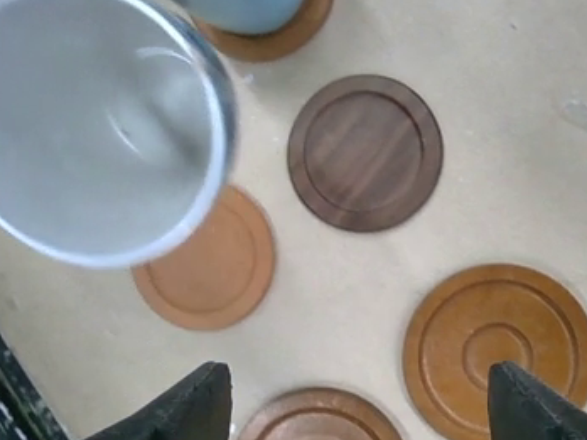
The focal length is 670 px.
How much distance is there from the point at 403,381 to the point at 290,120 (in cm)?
16.8

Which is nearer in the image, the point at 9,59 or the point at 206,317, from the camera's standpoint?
the point at 9,59

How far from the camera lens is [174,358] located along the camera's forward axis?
0.414 m

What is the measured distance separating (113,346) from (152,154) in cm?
18.6

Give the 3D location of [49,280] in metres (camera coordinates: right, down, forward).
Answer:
(-0.154, 0.040, 0.436)

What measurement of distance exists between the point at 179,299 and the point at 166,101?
160 millimetres

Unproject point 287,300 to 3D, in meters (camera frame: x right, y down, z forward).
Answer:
(-0.003, 0.049, 0.400)

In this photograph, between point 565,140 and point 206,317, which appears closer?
point 565,140

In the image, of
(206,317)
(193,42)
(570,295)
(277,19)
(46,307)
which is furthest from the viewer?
(46,307)

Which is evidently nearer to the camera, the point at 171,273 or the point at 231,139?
the point at 231,139

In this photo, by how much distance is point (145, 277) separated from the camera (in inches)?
16.36

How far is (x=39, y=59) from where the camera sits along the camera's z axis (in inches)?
8.79

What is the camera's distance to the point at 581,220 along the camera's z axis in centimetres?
36.4

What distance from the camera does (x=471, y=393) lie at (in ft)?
1.198

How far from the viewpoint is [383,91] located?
0.388 m

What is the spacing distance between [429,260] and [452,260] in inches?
0.54

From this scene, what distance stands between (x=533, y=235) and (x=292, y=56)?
0.176m

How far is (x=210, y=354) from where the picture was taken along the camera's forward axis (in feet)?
1.343

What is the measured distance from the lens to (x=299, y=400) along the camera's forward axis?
386mm

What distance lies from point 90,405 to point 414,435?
0.678 ft

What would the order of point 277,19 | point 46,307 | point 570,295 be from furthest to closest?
point 46,307, point 277,19, point 570,295

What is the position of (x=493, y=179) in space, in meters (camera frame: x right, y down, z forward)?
(0.115, -0.023, 0.377)

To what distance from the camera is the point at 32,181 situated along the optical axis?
0.752 ft
